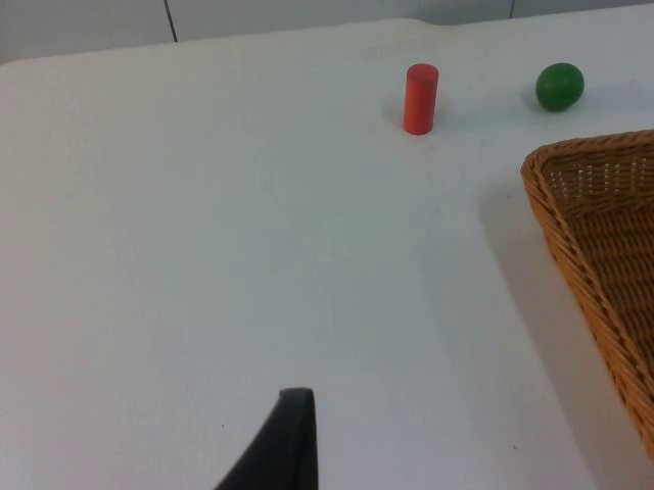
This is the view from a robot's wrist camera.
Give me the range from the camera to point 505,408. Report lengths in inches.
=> 16.9 inches
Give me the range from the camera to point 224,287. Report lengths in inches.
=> 20.1 inches
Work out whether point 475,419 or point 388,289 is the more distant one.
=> point 388,289
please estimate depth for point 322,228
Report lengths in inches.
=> 21.6 inches
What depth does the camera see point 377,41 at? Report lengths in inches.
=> 29.2 inches
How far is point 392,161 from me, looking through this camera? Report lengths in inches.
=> 23.6 inches
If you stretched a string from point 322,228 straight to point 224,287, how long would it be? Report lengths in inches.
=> 4.0 inches
